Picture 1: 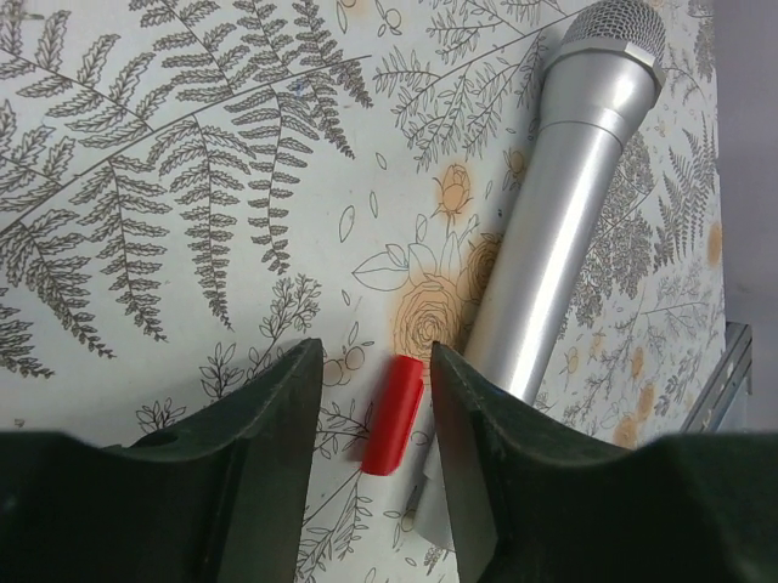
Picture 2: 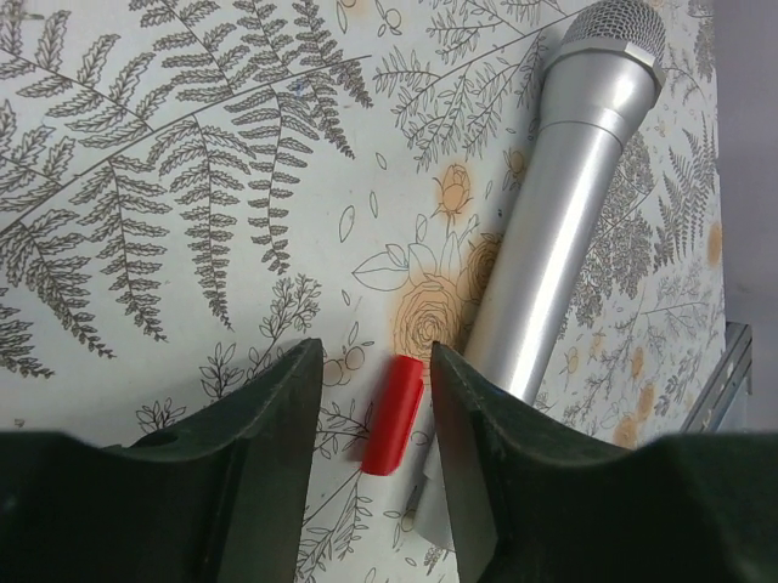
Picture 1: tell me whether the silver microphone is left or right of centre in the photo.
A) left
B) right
B
